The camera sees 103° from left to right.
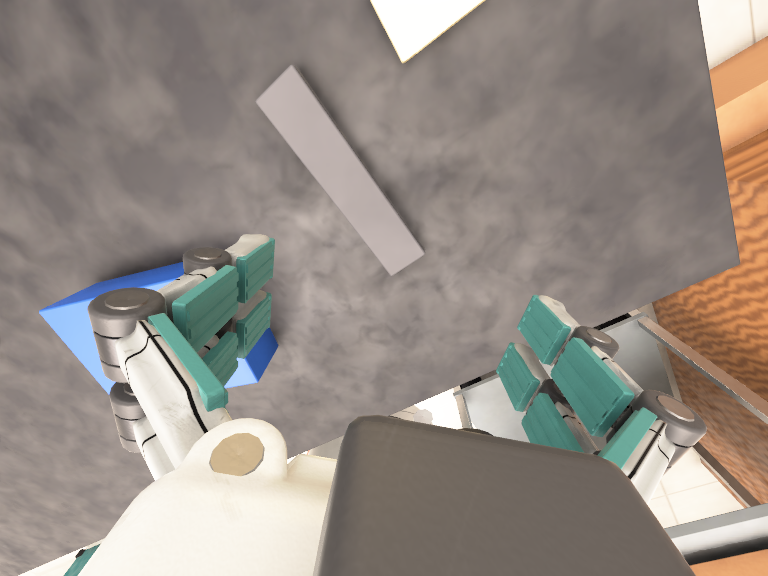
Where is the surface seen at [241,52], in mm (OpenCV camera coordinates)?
(-108, -179, 231)

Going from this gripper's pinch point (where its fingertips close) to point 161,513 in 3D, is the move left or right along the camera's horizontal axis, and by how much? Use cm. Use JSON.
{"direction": "left", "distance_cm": 3.3}

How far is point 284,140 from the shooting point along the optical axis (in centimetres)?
25.6

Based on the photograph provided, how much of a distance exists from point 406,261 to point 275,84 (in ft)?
0.57

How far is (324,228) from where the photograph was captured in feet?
0.95

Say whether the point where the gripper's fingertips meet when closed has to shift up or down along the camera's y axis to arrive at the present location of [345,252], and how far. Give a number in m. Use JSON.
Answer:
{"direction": "up", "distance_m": 0.046}

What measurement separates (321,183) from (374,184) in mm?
45

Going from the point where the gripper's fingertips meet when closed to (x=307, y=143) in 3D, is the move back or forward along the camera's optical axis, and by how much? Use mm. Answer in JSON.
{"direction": "forward", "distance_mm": 94}

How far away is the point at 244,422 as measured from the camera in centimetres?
5.3

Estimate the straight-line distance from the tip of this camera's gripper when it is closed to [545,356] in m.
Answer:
0.07

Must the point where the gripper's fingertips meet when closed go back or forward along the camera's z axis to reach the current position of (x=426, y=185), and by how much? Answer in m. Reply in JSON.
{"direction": "forward", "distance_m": 0.119}

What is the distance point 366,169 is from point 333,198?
3.7 cm

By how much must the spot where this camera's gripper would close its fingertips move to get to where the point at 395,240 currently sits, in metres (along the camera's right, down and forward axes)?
(0.005, -0.054, 0.126)

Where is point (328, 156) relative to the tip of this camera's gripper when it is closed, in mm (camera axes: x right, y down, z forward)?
(-51, -117, 97)

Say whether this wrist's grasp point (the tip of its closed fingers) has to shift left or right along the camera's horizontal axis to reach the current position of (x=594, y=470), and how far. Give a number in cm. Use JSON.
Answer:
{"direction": "right", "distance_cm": 1.6}

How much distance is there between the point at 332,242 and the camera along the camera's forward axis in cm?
29.4

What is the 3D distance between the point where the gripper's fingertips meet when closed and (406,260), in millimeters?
140

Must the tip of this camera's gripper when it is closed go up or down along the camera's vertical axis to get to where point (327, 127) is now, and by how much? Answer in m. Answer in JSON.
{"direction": "up", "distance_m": 0.136}

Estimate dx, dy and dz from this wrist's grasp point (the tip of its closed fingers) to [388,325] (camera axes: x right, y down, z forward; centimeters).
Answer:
(-0.1, 3.0, 18.4)

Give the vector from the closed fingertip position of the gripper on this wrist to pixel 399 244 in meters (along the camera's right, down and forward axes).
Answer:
(0.008, -0.050, 0.128)
